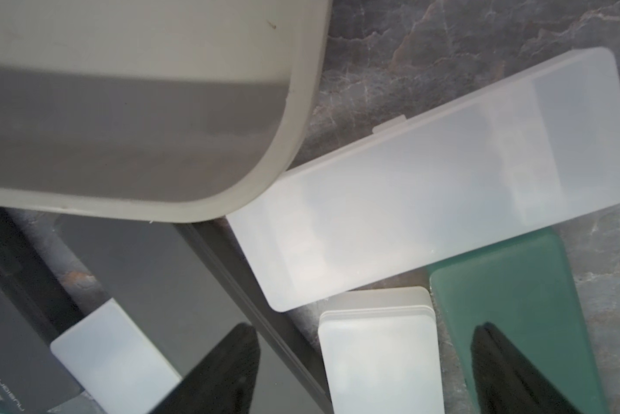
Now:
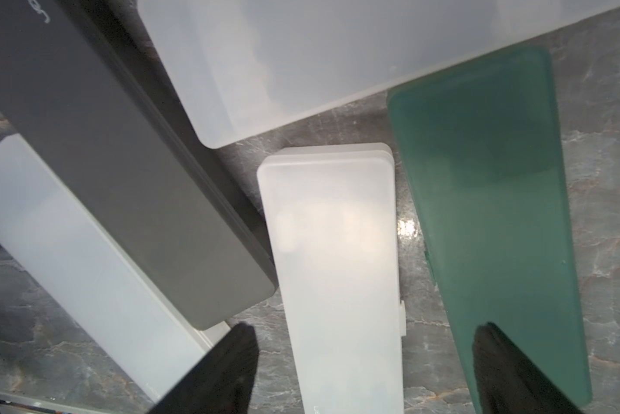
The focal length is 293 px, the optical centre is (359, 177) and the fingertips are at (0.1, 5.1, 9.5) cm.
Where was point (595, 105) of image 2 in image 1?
[604, 252]
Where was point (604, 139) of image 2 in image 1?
[615, 278]
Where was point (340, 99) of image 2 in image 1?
[389, 272]
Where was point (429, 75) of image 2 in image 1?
[462, 254]
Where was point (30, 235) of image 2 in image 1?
[112, 379]
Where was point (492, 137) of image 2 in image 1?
[519, 298]
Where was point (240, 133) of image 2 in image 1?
[304, 298]
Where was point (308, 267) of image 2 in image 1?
[361, 403]
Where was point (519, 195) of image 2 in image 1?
[547, 343]
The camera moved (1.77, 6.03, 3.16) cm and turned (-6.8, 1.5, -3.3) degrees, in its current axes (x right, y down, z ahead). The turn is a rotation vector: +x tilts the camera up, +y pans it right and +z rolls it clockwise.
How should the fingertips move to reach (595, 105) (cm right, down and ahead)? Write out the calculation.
Match in image 1: (604, 252)
Lens distortion: small, but non-square pixels can throw off triangulation
Depth ≈ 14.4 cm
Right of the camera ≈ 11.6 cm
Down from the camera ≈ -3.3 cm
From the fingertips = (right, down, depth) − fingertips = (11.6, -3.3, 14.4) − (0.1, 5.1, 9.5) = (11.5, -8.4, 4.9) cm
Would the fingertips close on that exact spot? no
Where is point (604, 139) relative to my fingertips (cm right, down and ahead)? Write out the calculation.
Match in image 1: (615, 278)
Lens distortion: small, but non-square pixels can throw off triangulation
Depth ≈ 14.8 cm
Right of the camera = (x − centre x) × depth / focal length = (604 − 359) × 14.8 / 293 = 12.4 cm
Down from the camera = (y − centre y) × depth / focal length = (139 − 177) × 14.8 / 293 = -1.9 cm
From the fingertips = (right, down, depth) − fingertips = (12.4, -1.9, 14.8) − (0.1, 5.1, 9.5) = (12.3, -7.0, 5.3) cm
Would the fingertips close on that exact spot? no
